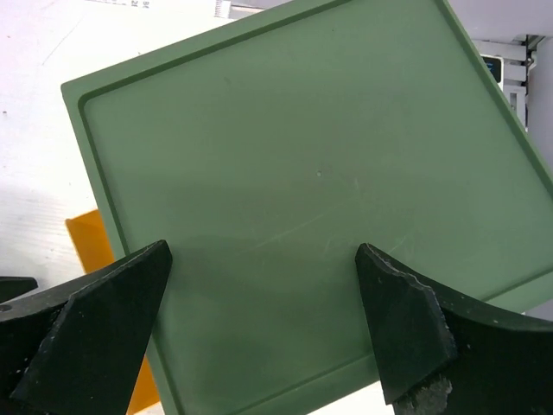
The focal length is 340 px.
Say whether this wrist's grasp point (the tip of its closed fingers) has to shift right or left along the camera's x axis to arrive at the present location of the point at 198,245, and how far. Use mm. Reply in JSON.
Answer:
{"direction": "left", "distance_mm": 29}

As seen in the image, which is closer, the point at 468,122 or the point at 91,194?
the point at 468,122

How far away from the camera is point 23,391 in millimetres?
67

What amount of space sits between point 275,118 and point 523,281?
13.3cm

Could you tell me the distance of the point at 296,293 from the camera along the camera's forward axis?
5.80 inches

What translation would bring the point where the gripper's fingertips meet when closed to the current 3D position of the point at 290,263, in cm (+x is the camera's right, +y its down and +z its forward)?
(1.2, 0.6, 0.0)

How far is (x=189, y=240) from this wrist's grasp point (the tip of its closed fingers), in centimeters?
3.3

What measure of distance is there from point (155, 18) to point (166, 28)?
0.02 m

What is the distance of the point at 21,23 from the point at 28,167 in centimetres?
19.2

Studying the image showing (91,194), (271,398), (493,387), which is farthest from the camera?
(91,194)

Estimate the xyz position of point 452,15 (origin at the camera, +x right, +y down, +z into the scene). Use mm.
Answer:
(88, -99, 168)

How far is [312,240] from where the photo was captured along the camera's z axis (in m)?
0.15

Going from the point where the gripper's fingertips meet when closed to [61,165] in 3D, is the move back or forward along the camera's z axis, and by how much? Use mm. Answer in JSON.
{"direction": "forward", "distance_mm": 237}

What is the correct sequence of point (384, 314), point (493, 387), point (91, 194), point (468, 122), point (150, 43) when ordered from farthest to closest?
point (150, 43) → point (91, 194) → point (468, 122) → point (384, 314) → point (493, 387)

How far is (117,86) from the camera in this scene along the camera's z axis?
0.542ft

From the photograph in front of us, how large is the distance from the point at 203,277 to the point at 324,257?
0.177ft

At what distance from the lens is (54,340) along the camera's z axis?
0.07 m

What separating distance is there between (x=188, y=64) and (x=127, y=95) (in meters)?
0.03

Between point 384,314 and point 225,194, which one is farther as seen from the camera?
point 225,194

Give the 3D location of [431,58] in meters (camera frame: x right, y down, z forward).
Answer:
(0.077, -0.077, 0.167)

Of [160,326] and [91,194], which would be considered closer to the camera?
[160,326]

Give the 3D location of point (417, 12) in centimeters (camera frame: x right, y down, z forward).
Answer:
(7.2, -10.3, 17.2)

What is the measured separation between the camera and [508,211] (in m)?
0.15

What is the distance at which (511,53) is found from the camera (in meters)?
0.44

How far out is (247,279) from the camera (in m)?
0.15

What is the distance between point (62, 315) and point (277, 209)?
0.10 metres

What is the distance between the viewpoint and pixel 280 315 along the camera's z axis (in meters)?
0.15
